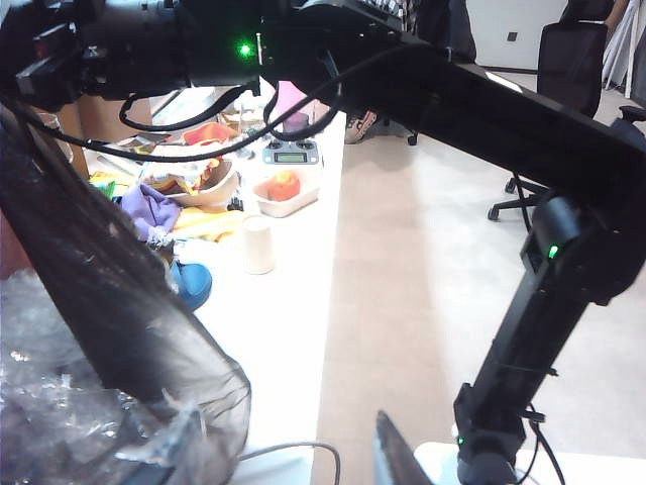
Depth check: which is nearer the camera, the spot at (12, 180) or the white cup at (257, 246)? the spot at (12, 180)
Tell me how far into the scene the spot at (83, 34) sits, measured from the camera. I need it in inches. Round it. 10 in
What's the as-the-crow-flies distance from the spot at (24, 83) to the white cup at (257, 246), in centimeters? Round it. 63 cm
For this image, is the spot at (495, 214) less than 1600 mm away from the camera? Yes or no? no
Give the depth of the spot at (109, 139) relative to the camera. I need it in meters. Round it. 1.19 m
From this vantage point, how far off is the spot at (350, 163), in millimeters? 3134 mm
